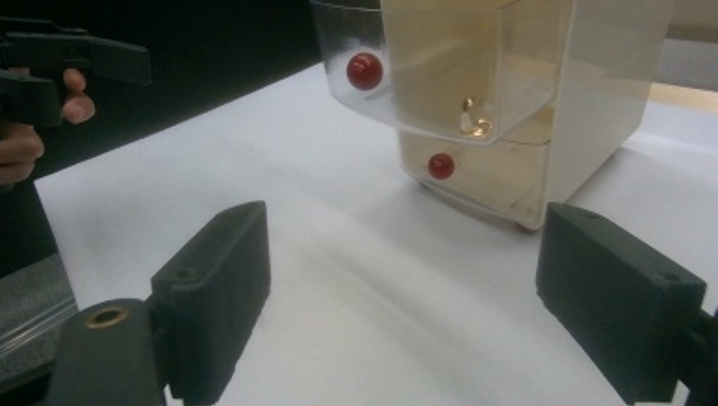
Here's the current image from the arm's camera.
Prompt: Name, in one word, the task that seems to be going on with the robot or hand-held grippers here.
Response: Manipulation

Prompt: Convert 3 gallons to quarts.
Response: Three gallons equals 12 quarts.

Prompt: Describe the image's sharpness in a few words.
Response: Slightly soft and grainy

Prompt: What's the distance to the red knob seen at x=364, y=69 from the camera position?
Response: 0.185 m.

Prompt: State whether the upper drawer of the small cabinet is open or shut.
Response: Open

